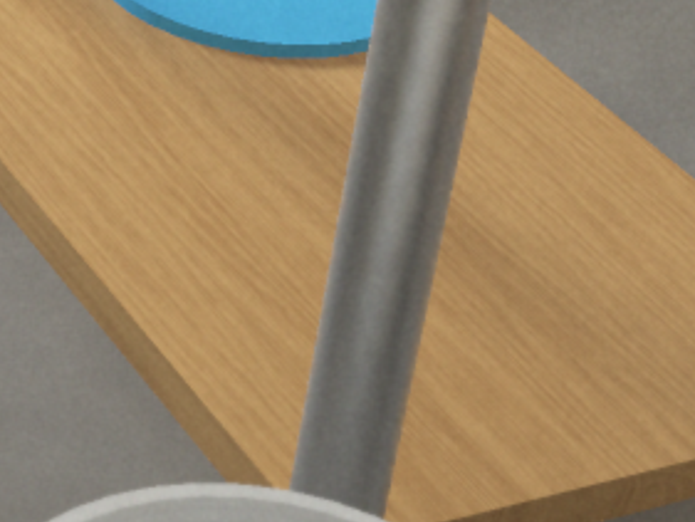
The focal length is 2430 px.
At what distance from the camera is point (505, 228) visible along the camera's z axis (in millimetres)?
572

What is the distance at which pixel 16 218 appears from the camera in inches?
22.04

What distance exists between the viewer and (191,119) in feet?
1.946

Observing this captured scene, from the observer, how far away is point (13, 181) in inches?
21.96

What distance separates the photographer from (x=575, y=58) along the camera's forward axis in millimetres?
681

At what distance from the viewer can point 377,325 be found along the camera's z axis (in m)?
0.421

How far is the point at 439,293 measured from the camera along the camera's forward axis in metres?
0.543
